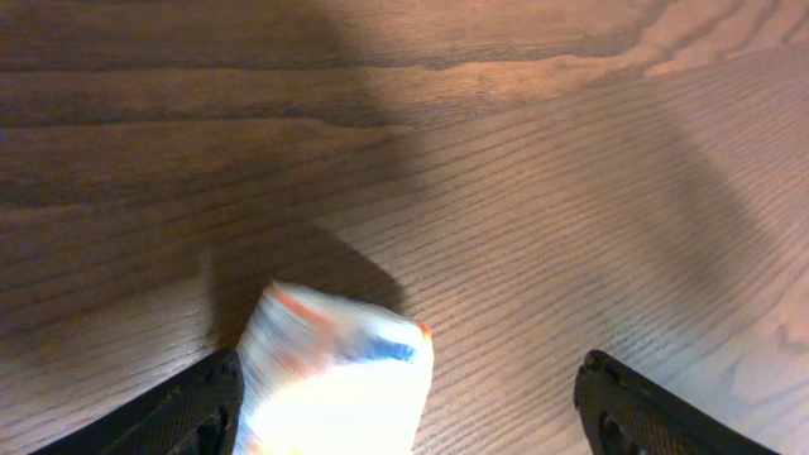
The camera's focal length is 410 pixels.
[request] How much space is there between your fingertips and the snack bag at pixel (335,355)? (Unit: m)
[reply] 0.018 m.
